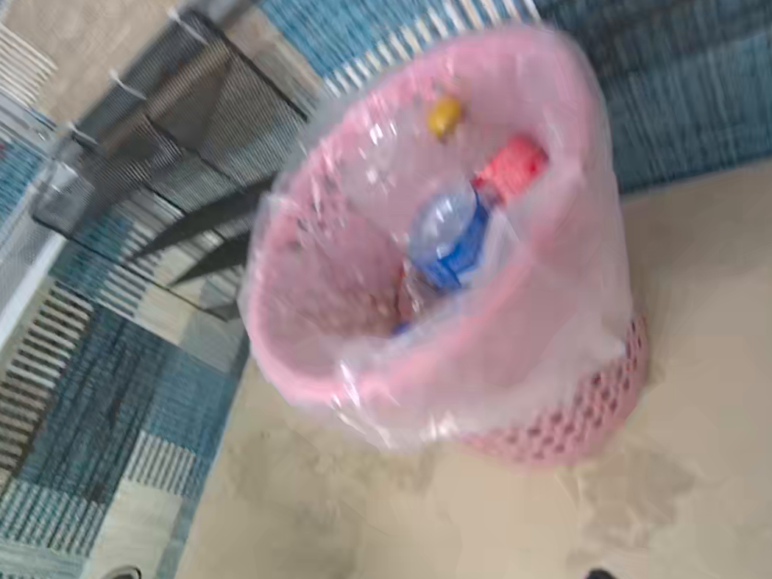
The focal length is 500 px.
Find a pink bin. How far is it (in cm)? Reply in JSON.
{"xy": [515, 374], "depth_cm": 26.1}
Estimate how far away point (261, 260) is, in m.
0.401
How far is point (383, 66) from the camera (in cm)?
49.0
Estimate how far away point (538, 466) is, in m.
0.435
